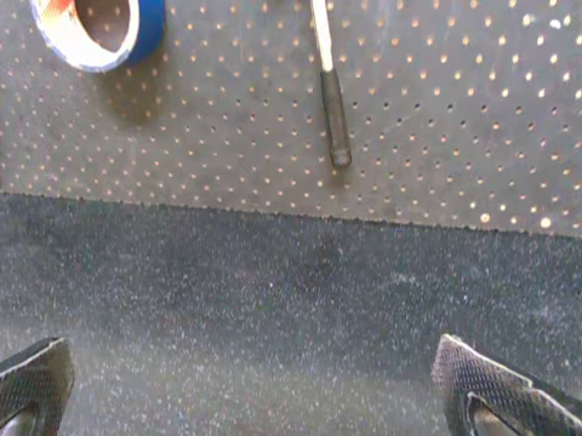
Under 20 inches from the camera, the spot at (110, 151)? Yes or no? Yes
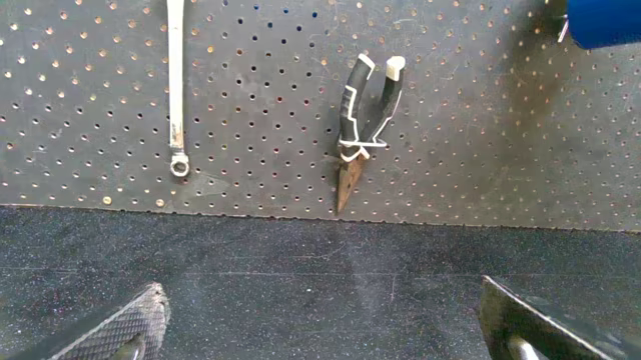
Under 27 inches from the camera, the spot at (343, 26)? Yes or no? Yes
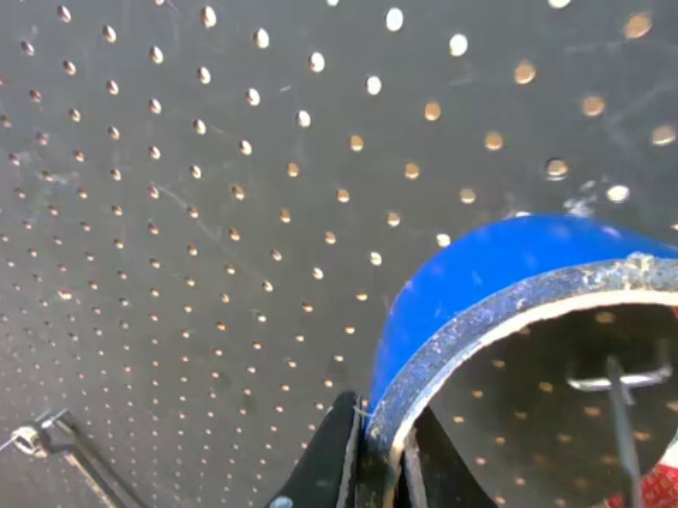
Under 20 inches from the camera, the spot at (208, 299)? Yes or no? Yes
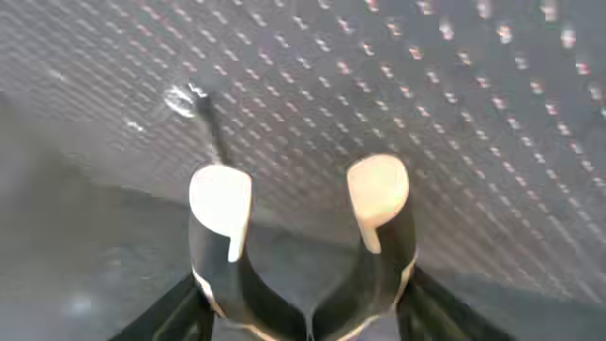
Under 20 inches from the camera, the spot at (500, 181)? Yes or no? Yes
